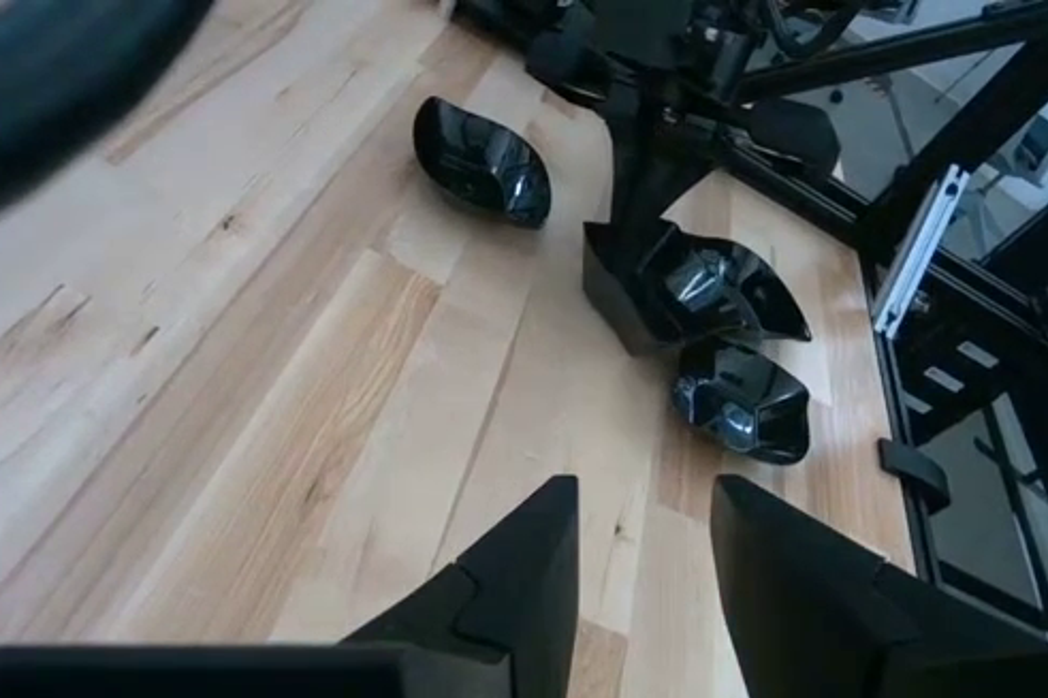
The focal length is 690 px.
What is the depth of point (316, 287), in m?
0.325
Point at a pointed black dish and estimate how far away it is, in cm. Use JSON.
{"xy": [481, 161], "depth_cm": 40.6}
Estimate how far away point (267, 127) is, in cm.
37.3
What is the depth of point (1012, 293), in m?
0.699
